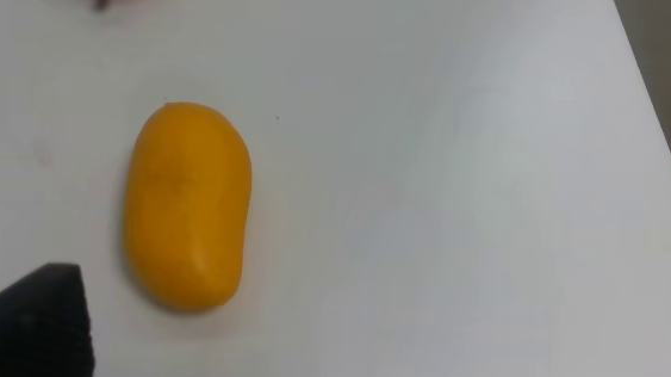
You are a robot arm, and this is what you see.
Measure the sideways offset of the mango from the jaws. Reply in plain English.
I need to move sideways to line up with the mango, and the move is 9.9 centimetres left.
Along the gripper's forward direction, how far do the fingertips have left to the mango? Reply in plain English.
The approach-axis offset between the TCP and the mango is 23.9 centimetres.
